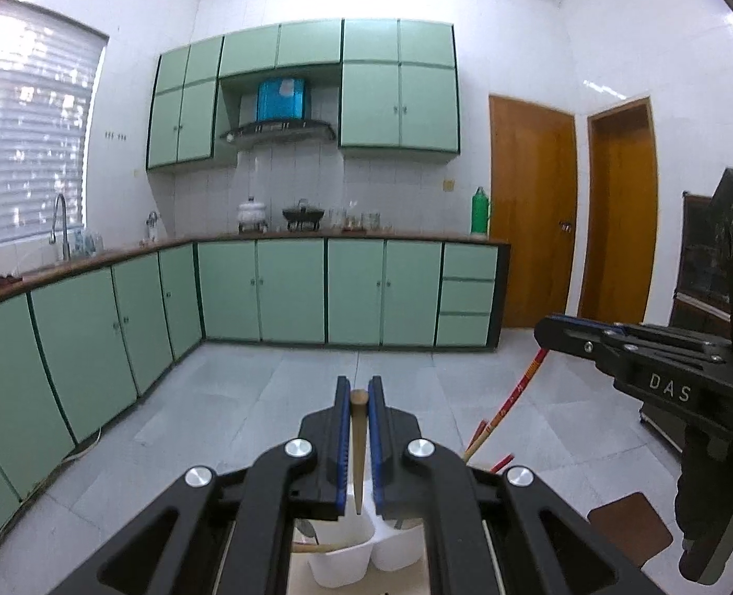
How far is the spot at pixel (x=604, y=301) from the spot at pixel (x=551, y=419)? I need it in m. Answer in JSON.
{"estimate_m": 1.588}
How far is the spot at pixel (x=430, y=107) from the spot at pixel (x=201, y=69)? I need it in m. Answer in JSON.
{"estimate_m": 1.688}
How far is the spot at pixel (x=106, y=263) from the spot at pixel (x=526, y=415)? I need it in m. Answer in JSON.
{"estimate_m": 2.134}
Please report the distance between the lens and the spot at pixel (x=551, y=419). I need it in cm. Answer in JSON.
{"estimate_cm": 133.6}
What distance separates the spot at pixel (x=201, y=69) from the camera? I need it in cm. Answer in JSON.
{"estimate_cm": 168.9}
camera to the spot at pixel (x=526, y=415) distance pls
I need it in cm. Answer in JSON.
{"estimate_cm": 138.7}
